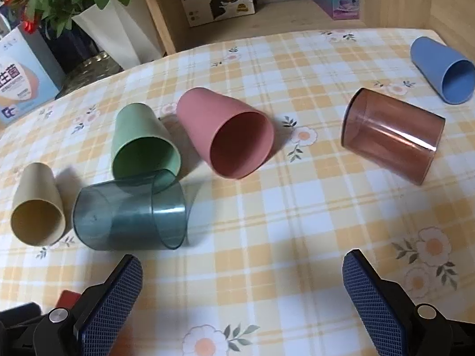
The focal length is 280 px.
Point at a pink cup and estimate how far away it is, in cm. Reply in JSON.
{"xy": [233, 136], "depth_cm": 29.7}
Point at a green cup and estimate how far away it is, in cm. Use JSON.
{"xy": [139, 128], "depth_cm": 25.3}
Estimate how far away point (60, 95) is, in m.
0.579
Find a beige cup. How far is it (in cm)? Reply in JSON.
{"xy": [38, 222], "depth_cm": 28.4}
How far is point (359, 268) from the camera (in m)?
0.095
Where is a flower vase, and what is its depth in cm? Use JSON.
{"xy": [124, 32], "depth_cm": 43.4}
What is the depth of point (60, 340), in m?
0.057
